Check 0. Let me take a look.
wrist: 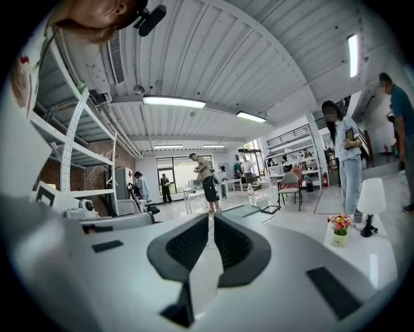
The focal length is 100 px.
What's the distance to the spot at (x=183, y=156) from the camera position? 543 cm
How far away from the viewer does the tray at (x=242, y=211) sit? 79 cm
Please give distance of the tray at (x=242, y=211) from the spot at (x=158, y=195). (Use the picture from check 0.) 523 cm
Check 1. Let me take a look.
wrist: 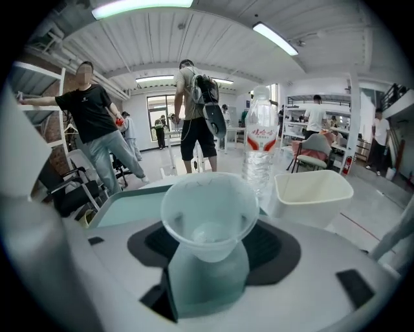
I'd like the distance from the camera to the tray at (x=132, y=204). 20 cm
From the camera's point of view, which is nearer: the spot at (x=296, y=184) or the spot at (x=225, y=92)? the spot at (x=296, y=184)
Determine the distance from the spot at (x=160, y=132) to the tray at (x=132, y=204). 473 cm
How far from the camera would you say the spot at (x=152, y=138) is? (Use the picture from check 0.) 337 cm
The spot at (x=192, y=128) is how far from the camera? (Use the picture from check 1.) 120 cm
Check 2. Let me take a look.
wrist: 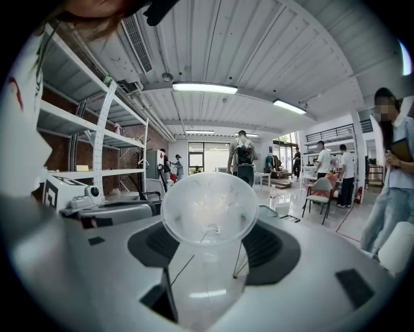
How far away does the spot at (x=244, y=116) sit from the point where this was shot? 335 cm
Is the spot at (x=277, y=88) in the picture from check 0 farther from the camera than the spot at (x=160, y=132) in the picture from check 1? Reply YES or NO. NO
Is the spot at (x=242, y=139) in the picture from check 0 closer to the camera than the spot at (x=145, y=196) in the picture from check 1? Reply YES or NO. NO
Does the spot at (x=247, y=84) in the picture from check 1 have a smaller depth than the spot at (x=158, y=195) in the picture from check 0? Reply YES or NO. YES
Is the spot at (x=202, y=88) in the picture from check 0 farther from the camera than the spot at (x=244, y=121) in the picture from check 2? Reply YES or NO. NO
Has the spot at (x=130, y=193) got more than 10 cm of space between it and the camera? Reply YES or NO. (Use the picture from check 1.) YES
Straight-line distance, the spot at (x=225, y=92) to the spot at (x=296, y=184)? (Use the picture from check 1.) 587 cm
